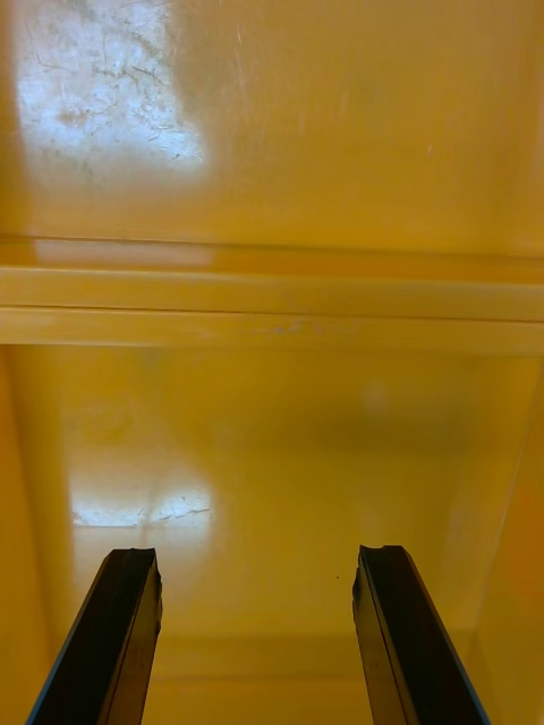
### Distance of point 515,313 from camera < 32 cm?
yes

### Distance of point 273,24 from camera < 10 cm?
no

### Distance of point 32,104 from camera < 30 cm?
yes

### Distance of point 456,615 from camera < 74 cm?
yes

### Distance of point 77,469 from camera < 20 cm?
no

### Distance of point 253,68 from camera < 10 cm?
no

